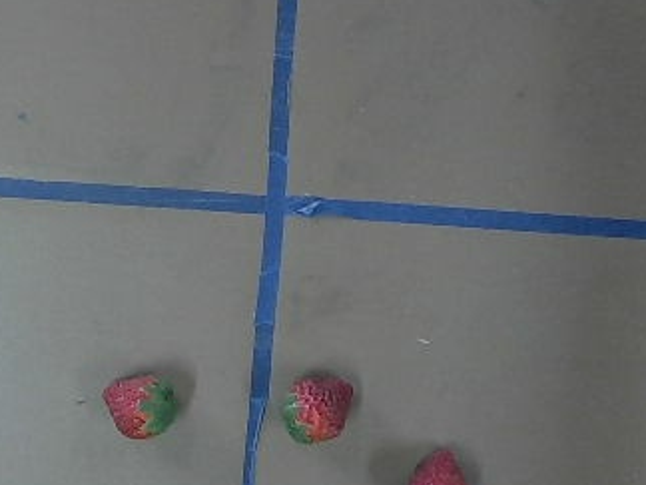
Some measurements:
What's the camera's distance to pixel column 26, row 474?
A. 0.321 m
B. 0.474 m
B
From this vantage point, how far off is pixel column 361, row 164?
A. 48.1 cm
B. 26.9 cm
A
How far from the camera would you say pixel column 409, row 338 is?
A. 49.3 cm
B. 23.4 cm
A
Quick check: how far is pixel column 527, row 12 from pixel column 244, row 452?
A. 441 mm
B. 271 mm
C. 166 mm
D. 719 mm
B
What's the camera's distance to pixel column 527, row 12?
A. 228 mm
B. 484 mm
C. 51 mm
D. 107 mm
B
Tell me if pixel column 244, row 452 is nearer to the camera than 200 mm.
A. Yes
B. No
B
